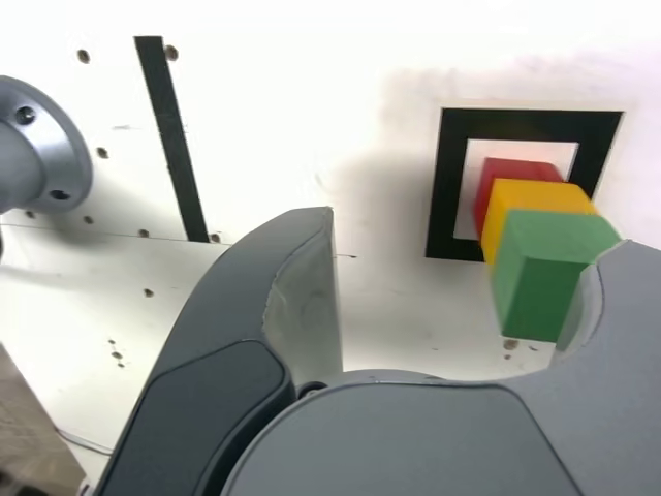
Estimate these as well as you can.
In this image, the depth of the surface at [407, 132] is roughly 24.9 centimetres.
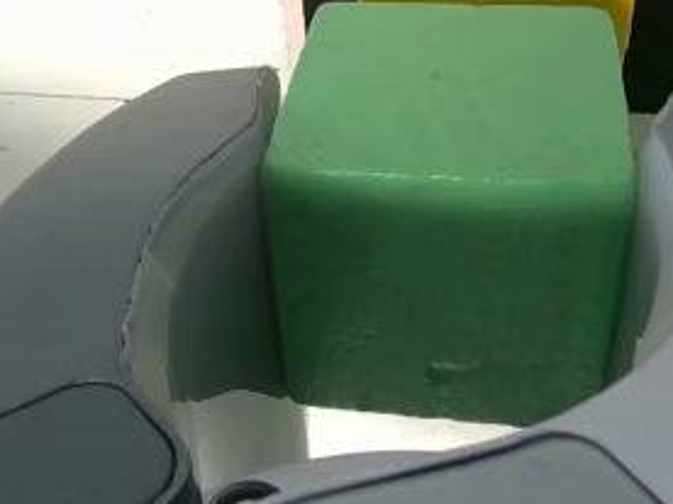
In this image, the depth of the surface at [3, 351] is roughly 7.8 centimetres.
